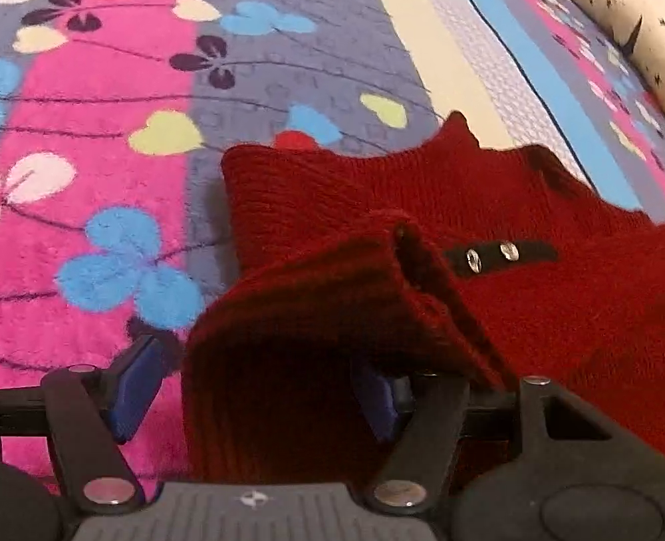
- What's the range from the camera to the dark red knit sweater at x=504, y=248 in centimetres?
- around 27.7 centimetres
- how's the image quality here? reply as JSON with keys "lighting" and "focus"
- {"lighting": "adequate, with dark shadow inside the fabric fold", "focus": "slightly soft"}
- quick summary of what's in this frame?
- A black gripper with blue pads is at a fold of a dark red knit garment lying on a colorful bedspread with flower and leaf shapes.
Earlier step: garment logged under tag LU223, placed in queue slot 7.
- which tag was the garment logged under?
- Tag LU223
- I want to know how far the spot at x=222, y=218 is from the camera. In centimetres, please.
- around 25.5 centimetres
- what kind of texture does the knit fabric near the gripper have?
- It has a ribbed knit texture with raised parallel lines.
